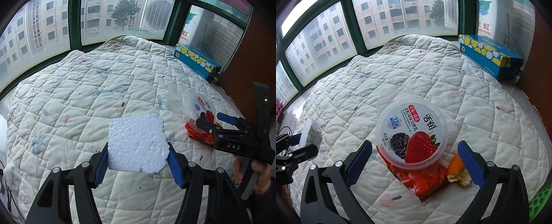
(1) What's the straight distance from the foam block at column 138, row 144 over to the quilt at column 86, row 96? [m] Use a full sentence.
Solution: The distance separating the foam block at column 138, row 144 and the quilt at column 86, row 96 is roughly 0.202 m.
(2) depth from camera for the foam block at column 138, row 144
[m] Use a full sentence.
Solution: The foam block at column 138, row 144 is at a depth of 0.103 m.
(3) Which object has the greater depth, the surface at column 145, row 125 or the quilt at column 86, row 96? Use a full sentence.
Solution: Depth comparison of the surface at column 145, row 125 and the quilt at column 86, row 96: the farther is the quilt at column 86, row 96.
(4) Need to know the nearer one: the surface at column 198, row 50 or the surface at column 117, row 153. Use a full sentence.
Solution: Comparing how far the surface at column 198, row 50 and the surface at column 117, row 153 are from the camera, the nearer is the surface at column 117, row 153.
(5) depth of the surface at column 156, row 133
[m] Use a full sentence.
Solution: The surface at column 156, row 133 lies at roughly 0.107 m from the camera.
